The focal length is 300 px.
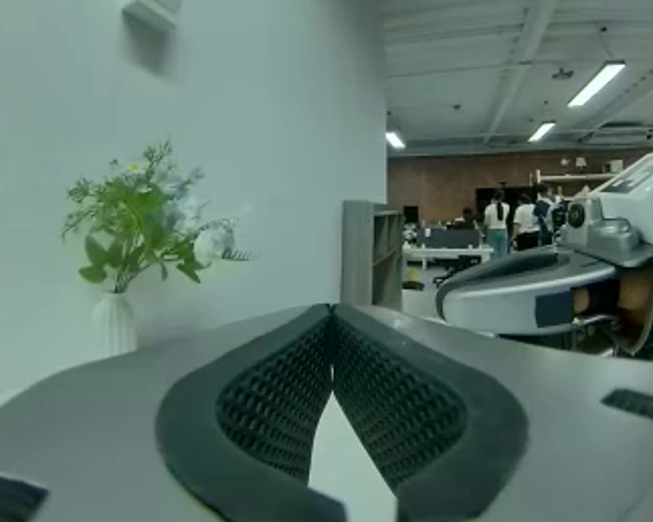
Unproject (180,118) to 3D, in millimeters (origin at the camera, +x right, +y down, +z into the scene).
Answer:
(-277, -251, 489)

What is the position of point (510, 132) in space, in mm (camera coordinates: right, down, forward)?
(3231, -2036, 4442)

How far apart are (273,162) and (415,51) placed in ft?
9.45

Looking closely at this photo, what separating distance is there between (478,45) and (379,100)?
5.423ft

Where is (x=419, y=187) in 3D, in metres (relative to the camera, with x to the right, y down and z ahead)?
(1.573, -1.185, 4.885)

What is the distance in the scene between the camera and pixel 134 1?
29.7 cm

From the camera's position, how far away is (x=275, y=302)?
0.91 meters

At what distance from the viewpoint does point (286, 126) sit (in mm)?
849

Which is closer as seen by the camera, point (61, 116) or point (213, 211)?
point (61, 116)

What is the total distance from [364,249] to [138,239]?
113.2 cm

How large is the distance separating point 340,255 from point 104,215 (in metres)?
1.17

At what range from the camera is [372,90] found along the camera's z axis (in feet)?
5.98

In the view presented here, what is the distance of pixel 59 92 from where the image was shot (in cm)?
28.5

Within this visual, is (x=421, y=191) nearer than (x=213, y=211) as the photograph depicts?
No

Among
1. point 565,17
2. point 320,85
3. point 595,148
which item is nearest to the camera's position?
point 320,85

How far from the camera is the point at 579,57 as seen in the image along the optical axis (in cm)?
233.1

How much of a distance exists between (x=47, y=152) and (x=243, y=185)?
0.44 m

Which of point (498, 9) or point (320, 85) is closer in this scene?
point (320, 85)

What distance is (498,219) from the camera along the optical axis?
15.684 feet

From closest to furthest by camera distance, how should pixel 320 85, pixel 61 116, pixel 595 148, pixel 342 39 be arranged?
pixel 61 116, pixel 320 85, pixel 342 39, pixel 595 148

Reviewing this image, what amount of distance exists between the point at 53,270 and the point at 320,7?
1.26 m

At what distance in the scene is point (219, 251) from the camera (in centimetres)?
35.6

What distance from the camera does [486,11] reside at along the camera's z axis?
1.84 meters
